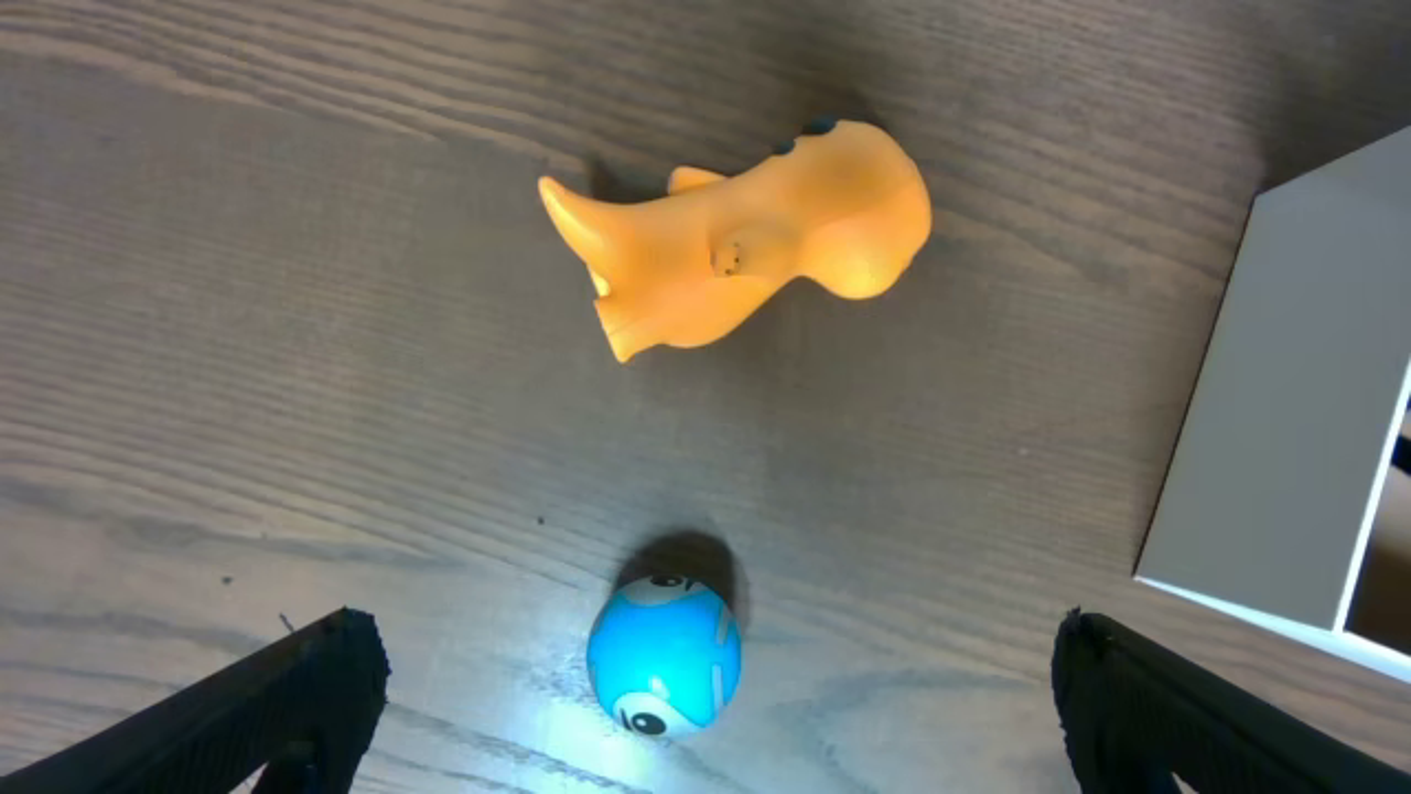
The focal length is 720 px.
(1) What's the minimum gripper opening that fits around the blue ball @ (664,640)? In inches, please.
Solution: 2.2 inches.
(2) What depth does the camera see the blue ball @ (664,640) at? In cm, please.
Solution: 25.3 centimeters.
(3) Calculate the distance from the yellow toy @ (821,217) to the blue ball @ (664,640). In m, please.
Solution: 0.163 meters.
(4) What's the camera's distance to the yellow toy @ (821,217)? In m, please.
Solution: 0.263 meters.
